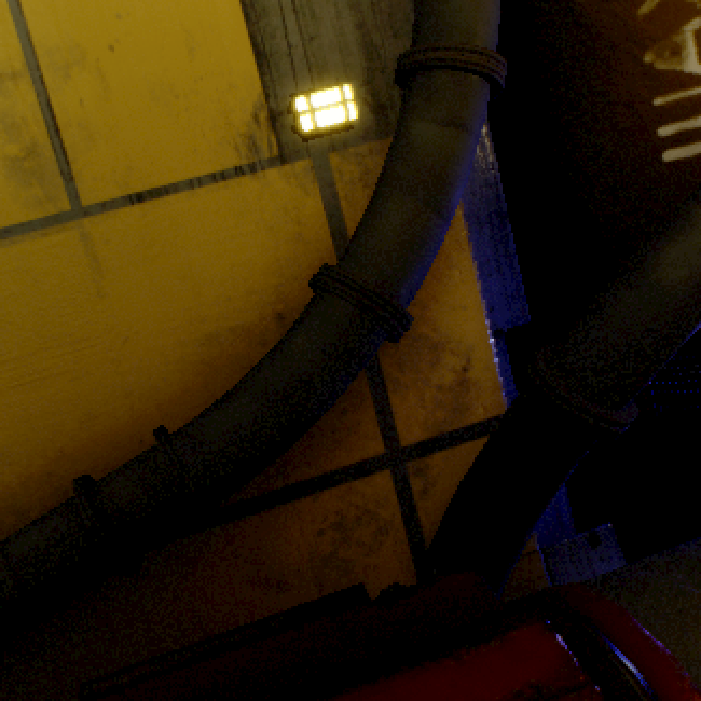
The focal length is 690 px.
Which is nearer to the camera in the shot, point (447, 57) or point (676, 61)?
point (447, 57)

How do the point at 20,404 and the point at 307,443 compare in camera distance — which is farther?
the point at 307,443

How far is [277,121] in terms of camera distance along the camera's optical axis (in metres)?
2.15

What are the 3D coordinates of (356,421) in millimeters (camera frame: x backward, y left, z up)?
(-2360, -6, -237)

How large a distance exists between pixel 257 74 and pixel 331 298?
754 millimetres

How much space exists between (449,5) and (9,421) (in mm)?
1796

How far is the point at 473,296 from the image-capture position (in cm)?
244

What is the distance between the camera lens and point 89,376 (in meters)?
2.06

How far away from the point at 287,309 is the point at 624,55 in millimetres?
1287

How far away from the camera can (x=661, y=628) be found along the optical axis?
5.08 feet

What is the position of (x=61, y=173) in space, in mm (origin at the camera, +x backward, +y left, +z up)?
(-1967, 875, 535)

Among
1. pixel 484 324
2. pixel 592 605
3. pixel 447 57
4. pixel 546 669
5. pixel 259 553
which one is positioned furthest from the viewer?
pixel 484 324

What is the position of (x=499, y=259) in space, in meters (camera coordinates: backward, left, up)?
(-2.95, -0.59, 0.38)

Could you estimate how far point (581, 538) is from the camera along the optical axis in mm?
2678

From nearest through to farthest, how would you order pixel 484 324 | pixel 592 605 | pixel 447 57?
pixel 592 605, pixel 447 57, pixel 484 324

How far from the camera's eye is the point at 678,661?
148cm

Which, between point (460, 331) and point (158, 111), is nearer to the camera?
point (158, 111)

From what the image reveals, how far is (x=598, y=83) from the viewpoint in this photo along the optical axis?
2267 millimetres

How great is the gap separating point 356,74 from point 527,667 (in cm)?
173

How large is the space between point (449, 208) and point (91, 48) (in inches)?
45.8

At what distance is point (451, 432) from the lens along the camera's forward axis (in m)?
2.48

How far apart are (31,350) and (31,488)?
44 centimetres

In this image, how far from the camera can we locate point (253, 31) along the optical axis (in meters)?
2.10
